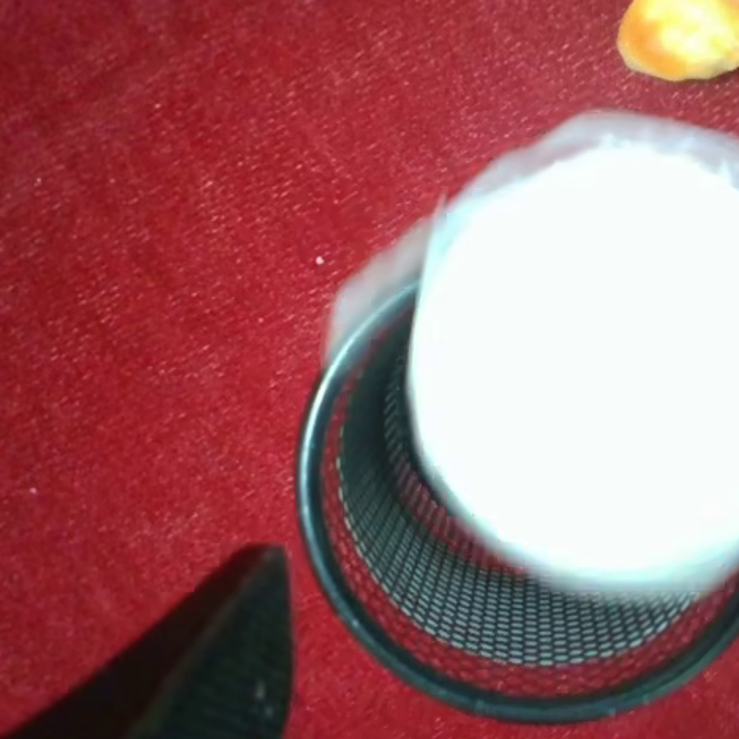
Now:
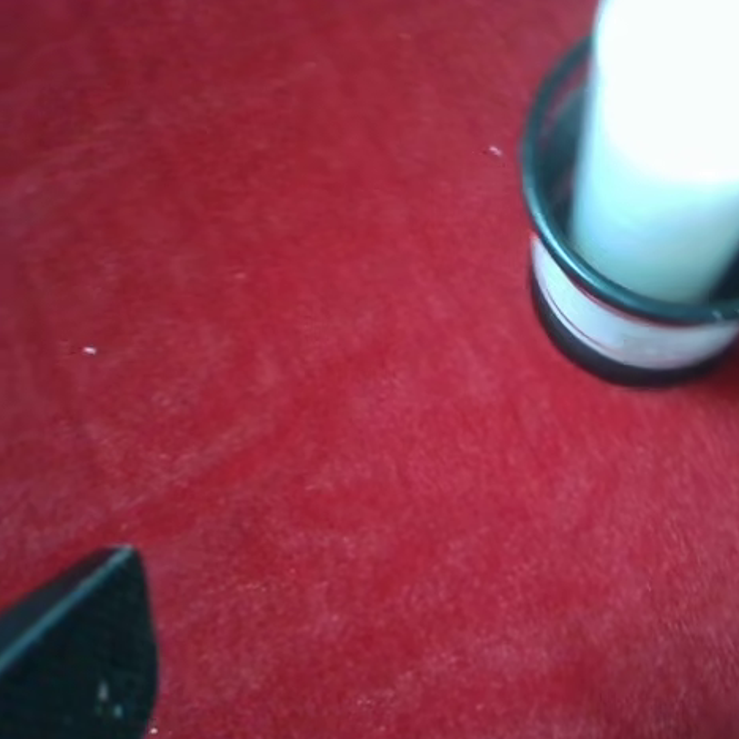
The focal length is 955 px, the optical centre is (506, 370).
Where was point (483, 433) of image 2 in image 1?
hidden
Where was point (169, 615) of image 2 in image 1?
out of view
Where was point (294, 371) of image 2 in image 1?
[133, 593]
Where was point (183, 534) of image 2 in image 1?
out of view
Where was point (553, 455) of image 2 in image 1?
hidden
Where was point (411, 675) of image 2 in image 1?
out of view
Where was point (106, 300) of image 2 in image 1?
out of view
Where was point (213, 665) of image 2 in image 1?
out of view
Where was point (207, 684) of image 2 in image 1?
out of view
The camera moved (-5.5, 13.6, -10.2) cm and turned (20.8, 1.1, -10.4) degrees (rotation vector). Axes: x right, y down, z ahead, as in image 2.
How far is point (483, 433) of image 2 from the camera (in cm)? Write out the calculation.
Match in image 1: hidden, so can't triangulate
Estimated depth ≈ 33.4 cm
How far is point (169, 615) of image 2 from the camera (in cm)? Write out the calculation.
Match in image 1: out of view, so can't triangulate
Estimated depth ≈ 32.1 cm
